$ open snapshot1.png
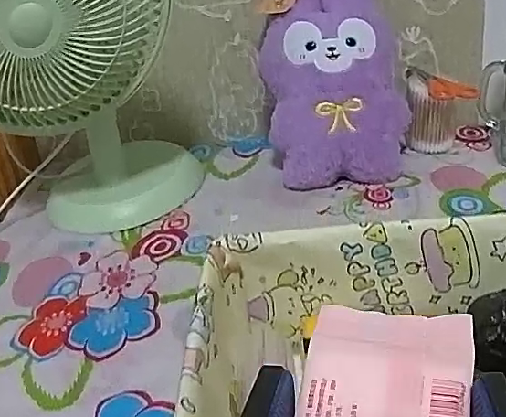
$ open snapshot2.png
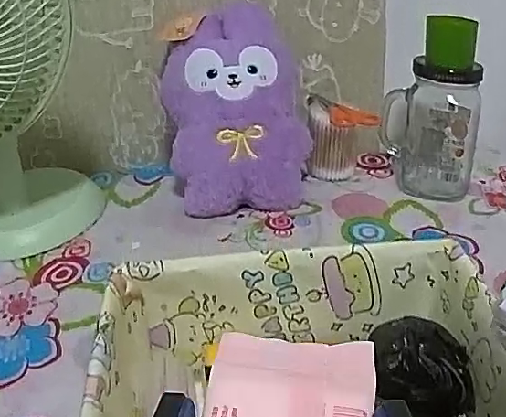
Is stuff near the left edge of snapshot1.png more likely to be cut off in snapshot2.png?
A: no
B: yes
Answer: B: yes
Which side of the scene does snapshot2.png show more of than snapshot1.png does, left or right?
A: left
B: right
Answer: B: right
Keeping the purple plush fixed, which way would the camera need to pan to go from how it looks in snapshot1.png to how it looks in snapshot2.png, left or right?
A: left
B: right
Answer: B: right
